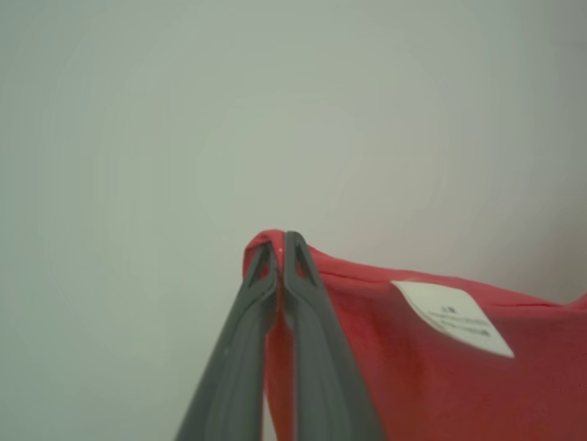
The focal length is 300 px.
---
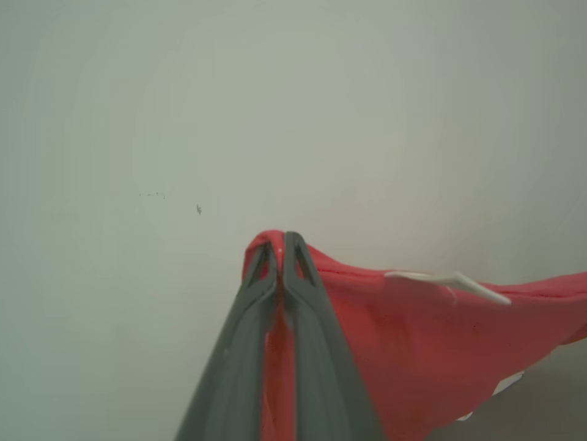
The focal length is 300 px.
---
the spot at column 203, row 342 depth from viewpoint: 30 centimetres
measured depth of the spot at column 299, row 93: 30 centimetres
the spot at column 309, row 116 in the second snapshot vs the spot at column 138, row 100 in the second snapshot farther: the spot at column 309, row 116 in the second snapshot
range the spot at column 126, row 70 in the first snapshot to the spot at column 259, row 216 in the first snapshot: 16 centimetres
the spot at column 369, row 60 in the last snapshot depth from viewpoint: 32 centimetres
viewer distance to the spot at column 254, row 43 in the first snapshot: 27 centimetres
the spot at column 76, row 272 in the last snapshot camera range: 24 centimetres
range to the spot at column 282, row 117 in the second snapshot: 30 centimetres
